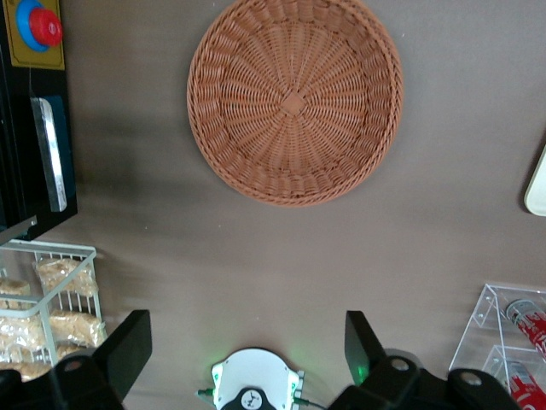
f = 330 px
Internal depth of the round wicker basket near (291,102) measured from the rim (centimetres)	4.6
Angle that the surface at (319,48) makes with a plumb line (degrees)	89
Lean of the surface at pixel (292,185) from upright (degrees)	34
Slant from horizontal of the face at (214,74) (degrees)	56
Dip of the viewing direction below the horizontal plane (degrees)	68
